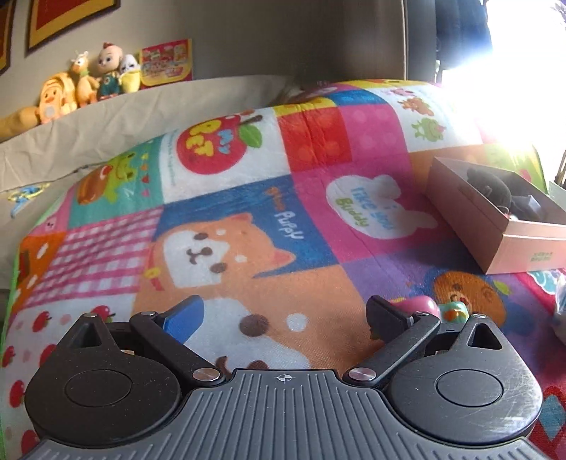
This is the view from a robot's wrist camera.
Work out how far the play mat @ (248, 219) is from the camera's viewpoint.
0.328 metres.

Find the distance between the pink cardboard box @ (495, 226) and the play mat @ (248, 219).
0.288 metres.

What's the difference between how far the pink cardboard box @ (495, 226) is and how far the surface at (498, 316) is from the camera?
0.030 metres.

What distance is the surface at (77, 230) from the camera at?
0.342 metres.

how far away is the surface at (484, 221) from the camera in this shot
0.227 metres.

How far back from the lens is the surface at (358, 21)?
0.665 metres.

Could you tell me how far apart the surface at (498, 316) and the surface at (266, 45) really are?
1.221 metres.

What's the range from the camera to the surface at (347, 427)?
0.044 metres.

